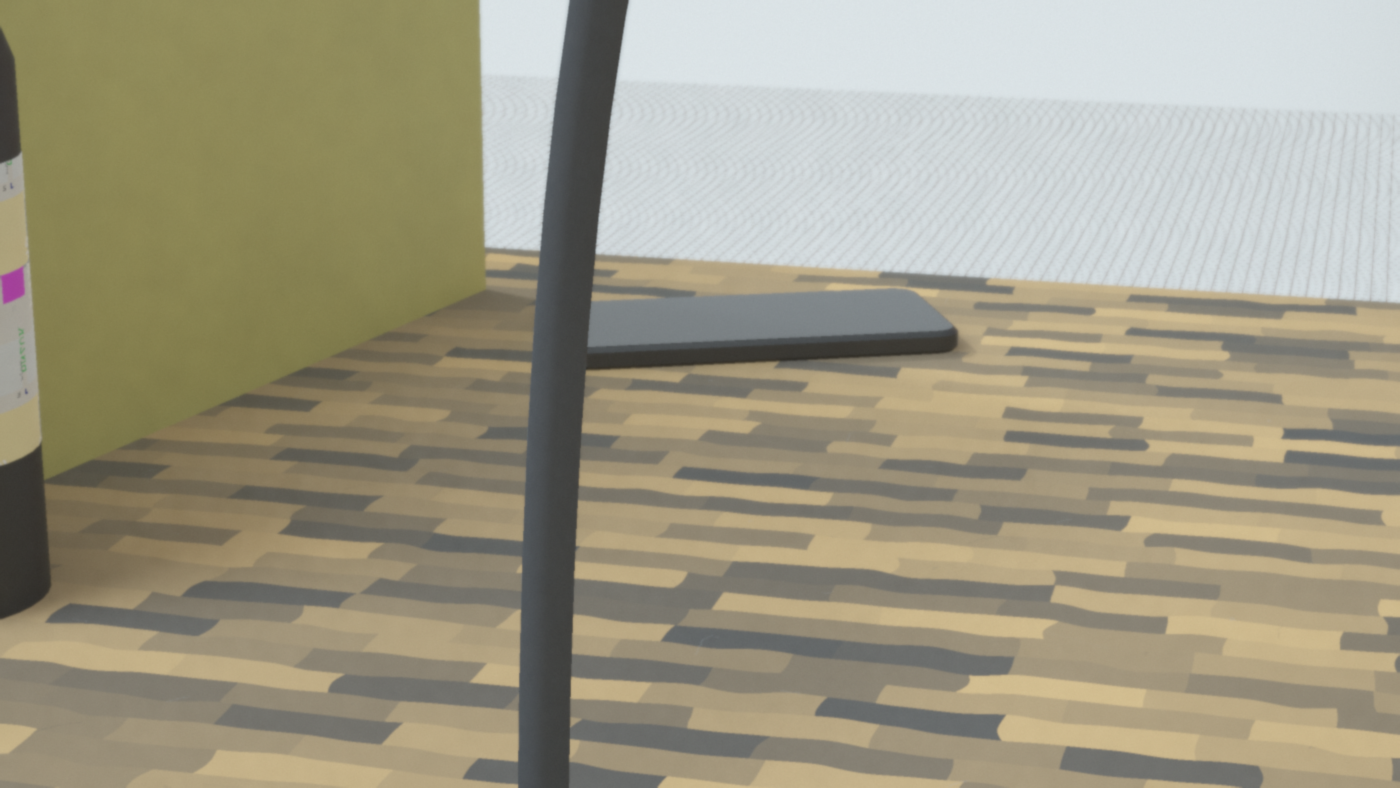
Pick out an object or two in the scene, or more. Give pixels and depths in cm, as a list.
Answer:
- phone [764, 328]: 91.6 cm

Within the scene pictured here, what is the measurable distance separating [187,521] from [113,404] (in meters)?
0.08

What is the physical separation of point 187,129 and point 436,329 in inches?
6.09

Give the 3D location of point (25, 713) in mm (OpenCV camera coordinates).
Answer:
(-155, 74, 606)

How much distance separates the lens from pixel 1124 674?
0.63 m

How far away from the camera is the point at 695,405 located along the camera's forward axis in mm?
853

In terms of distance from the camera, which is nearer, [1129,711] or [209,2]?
[1129,711]

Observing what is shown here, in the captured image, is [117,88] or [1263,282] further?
[1263,282]

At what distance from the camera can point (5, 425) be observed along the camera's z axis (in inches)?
25.79

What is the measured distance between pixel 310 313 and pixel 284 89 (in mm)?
79

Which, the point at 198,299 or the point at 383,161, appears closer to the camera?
the point at 198,299

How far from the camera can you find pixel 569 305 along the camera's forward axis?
15.52 inches

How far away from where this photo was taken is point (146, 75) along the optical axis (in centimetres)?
79.7

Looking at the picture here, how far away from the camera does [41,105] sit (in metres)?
0.75

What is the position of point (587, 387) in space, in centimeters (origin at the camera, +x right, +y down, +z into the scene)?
(-3.7, -0.2, 87.3)

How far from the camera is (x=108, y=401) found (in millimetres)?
799

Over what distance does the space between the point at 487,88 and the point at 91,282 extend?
465.0cm

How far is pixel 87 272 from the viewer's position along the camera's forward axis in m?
0.78
